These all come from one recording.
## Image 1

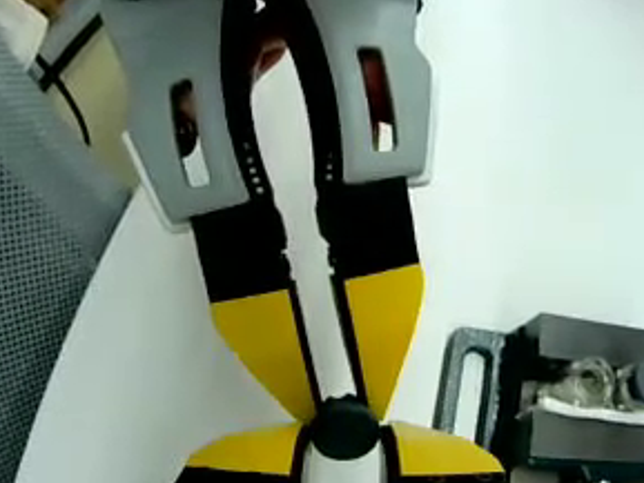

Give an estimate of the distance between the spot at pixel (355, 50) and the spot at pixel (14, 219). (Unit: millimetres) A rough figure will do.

approx. 204 mm

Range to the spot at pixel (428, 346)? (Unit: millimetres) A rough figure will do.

approx. 216 mm

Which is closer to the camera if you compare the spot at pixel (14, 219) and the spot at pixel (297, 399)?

the spot at pixel (297, 399)

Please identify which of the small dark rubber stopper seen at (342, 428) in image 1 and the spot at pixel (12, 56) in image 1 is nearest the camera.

the small dark rubber stopper seen at (342, 428) in image 1

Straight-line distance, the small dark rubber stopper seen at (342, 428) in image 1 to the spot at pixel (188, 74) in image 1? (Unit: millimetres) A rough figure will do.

approx. 100 mm

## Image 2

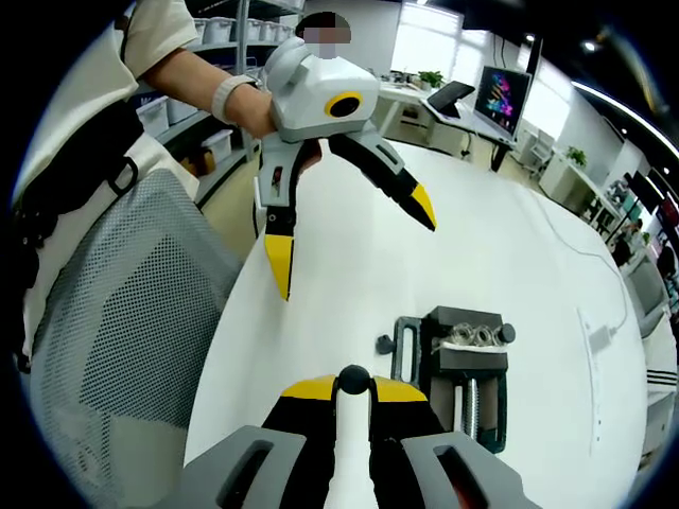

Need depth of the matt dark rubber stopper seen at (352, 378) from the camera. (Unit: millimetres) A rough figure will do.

approx. 117 mm

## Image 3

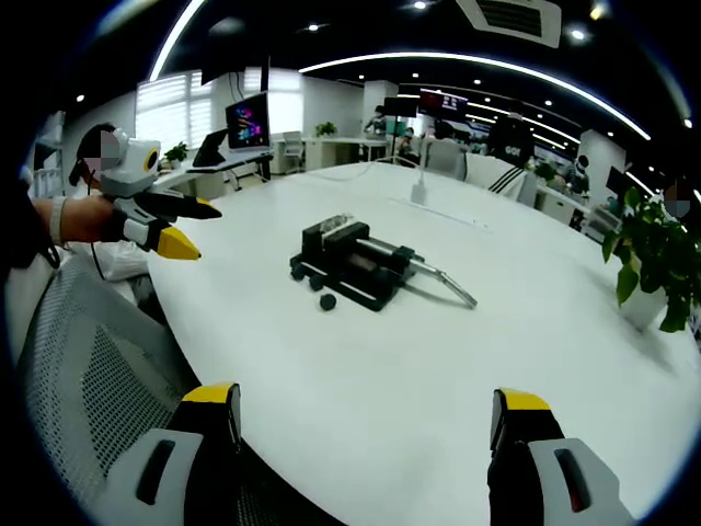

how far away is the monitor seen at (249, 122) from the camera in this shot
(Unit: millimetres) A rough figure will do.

approx. 697 mm

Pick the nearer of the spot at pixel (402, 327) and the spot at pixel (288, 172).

the spot at pixel (402, 327)

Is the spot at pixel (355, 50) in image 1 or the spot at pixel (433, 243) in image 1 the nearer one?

the spot at pixel (355, 50) in image 1

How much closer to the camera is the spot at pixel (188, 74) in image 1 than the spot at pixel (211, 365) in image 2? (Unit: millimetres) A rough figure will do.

71 mm

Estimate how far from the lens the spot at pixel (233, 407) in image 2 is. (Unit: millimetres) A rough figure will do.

approx. 158 mm

